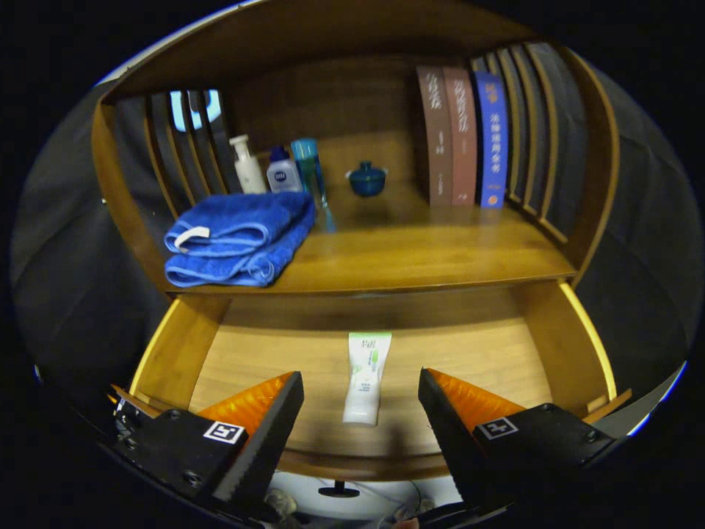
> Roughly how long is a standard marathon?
About 42 kilometres
> how far apart the small lidded bowl located at (367,178) and the point located at (414,257)
Answer in meters. Just the number.
0.203
> please estimate depth for the spot at pixel (276,164)
Answer in meters. Just the number.
0.374
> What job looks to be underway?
Possibly picking up or putting away a tube
> Which of the small lidded bowl located at (367,178) and the tube located at (366,376) is at the front, depth-wise?
tube
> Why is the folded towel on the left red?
The folded towel is actually blue, not red.
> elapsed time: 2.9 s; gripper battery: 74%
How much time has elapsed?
2.9 s
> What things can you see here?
Towel, bottles, lidded pot, books, tube, wooden drawer, gripper
> Range to the point located at (414,257) (meters)? Just the number.
0.253
